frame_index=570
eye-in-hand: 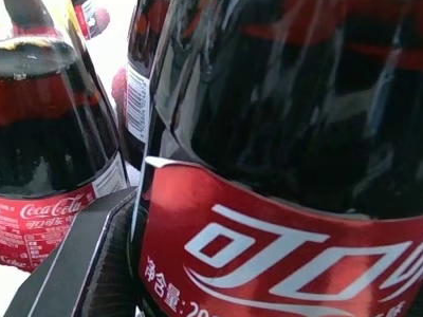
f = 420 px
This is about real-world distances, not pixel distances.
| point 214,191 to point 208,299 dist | 0.7 inches |
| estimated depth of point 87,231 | 2.8 inches |
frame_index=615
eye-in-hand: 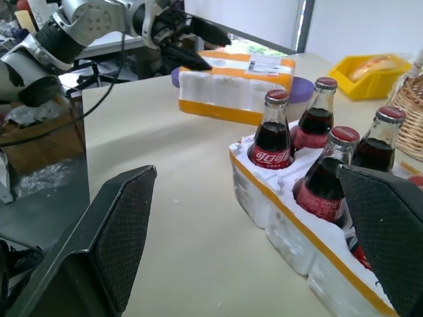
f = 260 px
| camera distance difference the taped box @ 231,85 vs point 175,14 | 6.6 inches |
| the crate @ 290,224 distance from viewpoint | 11.6 inches |
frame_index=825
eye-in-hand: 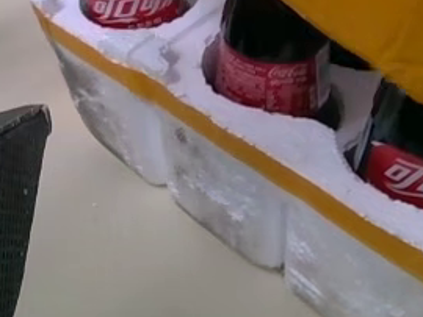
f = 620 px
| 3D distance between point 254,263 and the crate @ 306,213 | 3.0 inches |
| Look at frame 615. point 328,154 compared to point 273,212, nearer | point 328,154 |
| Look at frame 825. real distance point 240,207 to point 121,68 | 3.4 inches |
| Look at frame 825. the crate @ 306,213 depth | 10.2 inches |
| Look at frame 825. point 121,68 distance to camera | 11.4 inches |
